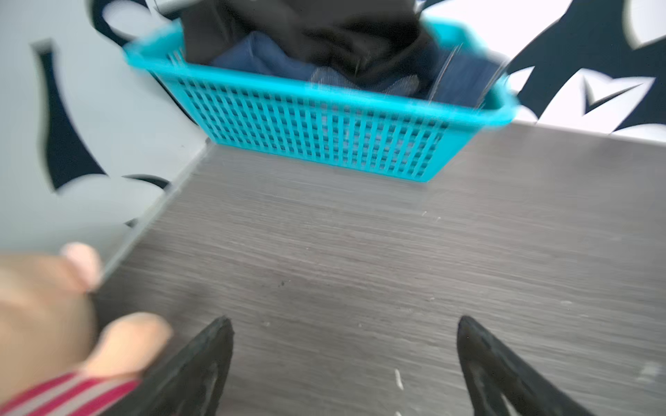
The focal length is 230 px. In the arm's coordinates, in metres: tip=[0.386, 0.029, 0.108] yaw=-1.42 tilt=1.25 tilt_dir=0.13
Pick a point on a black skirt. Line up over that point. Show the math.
Black skirt: at (324, 25)
Spot straight below the gripper: (331, 380)
Error right in the picture ~ -0.015 m
Error up in the picture ~ 0.232 m
Picture right, in the arm's axes = (cos(yaw), sin(yaw)) = (cos(-1.42), sin(-1.42)) = (0.150, -0.989)
Picture up, in the arm's axes = (-sin(yaw), cos(yaw)) = (0.989, 0.150)
Move = error right * picture right + error up * picture up = -0.015 * (0.150, -0.989) + 0.232 * (0.989, 0.150) = (0.227, 0.050) m
New position = tip + move = (0.386, 0.029) + (0.227, 0.050) = (0.613, 0.079) m
Distance to move = sqrt(0.227**2 + 0.050**2) = 0.232 m
Lined up already (within 0.02 m)? 0.232 >= 0.02, so no
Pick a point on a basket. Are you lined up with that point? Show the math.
Basket: at (324, 126)
Spot straight below the gripper: (331, 380)
Error right in the picture ~ -0.012 m
Error up in the picture ~ 0.180 m
Picture right, in the arm's axes = (cos(yaw), sin(yaw)) = (cos(-1.42), sin(-1.42)) = (0.150, -0.989)
Picture up, in the arm's axes = (-sin(yaw), cos(yaw)) = (0.989, 0.150)
Move = error right * picture right + error up * picture up = -0.012 * (0.150, -0.989) + 0.180 * (0.989, 0.150) = (0.176, 0.039) m
New position = tip + move = (0.386, 0.029) + (0.176, 0.039) = (0.562, 0.068) m
Distance to move = sqrt(0.176**2 + 0.039**2) = 0.180 m
Lined up (within 0.02 m)? 0.180 >= 0.02, so no
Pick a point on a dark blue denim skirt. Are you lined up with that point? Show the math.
Dark blue denim skirt: at (259, 53)
Spot straight below the gripper: (331, 380)
Error right in the picture ~ -0.067 m
Error up in the picture ~ 0.190 m
Picture right, in the arm's axes = (cos(yaw), sin(yaw)) = (cos(-1.42), sin(-1.42)) = (0.150, -0.989)
Picture up, in the arm's axes = (-sin(yaw), cos(yaw)) = (0.989, 0.150)
Move = error right * picture right + error up * picture up = -0.067 * (0.150, -0.989) + 0.190 * (0.989, 0.150) = (0.178, 0.095) m
New position = tip + move = (0.386, 0.029) + (0.178, 0.095) = (0.564, 0.124) m
Distance to move = sqrt(0.178**2 + 0.095**2) = 0.202 m
Lined up (within 0.02 m)? 0.202 >= 0.02, so no
